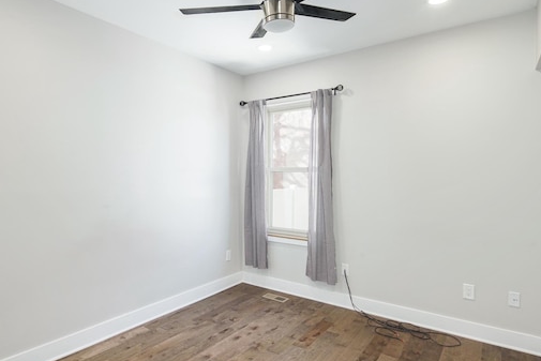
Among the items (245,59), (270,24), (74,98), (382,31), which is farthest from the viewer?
(245,59)

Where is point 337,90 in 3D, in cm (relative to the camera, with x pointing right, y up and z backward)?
(68, 92, -352)

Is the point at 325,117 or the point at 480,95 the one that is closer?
the point at 480,95

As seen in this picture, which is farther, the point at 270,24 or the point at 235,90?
the point at 235,90

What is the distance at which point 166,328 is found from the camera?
290 centimetres

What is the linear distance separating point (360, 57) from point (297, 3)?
60.6 inches

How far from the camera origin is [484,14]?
2746 millimetres

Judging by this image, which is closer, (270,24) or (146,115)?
(270,24)

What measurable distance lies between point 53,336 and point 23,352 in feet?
0.67

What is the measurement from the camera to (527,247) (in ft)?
8.79

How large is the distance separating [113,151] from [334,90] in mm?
2227

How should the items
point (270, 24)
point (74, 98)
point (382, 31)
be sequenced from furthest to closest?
point (382, 31) > point (74, 98) > point (270, 24)

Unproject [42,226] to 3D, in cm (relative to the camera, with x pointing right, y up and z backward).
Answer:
(-164, -33, -229)

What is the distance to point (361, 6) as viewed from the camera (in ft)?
8.48

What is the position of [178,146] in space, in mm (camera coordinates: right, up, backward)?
(-949, 349, -3384)

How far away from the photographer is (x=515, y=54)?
2.73 m

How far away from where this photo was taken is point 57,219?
2.38 m

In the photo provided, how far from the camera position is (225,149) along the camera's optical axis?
3.99 m

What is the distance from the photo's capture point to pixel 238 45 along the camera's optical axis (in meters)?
3.26

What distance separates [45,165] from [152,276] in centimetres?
138

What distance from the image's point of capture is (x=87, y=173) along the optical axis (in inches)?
101

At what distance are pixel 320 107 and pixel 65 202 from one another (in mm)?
2520

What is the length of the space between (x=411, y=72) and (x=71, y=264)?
3313 mm
